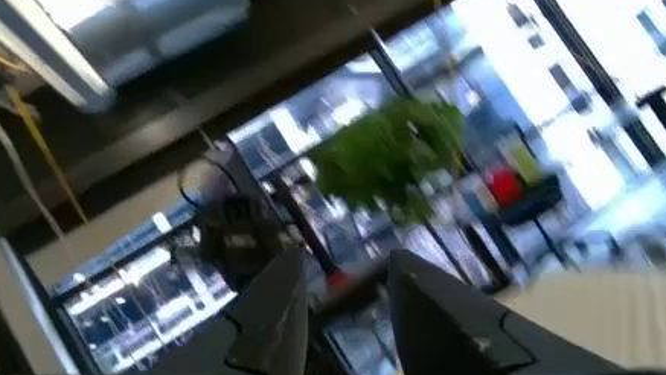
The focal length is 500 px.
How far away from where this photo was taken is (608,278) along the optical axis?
404 millimetres

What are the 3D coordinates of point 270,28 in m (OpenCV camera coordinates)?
(-0.491, -1.243, 3.823)

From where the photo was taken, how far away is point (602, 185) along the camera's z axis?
13.769 ft

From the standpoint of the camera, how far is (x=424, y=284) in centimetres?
8.6

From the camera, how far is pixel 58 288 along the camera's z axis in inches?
143.77

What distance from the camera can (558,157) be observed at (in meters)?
4.22

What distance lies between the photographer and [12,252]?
355.4cm

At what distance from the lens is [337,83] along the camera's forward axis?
4000mm

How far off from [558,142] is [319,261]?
10.461 feet

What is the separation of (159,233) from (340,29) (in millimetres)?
2146

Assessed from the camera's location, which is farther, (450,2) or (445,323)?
(450,2)

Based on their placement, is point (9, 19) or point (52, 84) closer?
point (9, 19)

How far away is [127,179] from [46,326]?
47.93 inches

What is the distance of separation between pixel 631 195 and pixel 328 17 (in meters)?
2.79

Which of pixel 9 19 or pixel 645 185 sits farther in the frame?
pixel 645 185

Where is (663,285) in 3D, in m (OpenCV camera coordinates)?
(0.223, 0.066, 0.343)

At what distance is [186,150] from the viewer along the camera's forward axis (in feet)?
12.59

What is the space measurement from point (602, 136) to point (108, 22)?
3.88m

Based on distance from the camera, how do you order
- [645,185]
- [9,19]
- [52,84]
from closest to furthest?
[9,19], [52,84], [645,185]

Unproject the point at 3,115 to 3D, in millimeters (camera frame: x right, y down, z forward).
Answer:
(-2465, -542, 3545)

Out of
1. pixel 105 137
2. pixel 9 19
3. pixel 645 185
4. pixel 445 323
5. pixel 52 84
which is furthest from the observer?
pixel 645 185

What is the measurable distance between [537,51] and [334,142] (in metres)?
4.17

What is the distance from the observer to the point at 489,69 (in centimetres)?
421.3
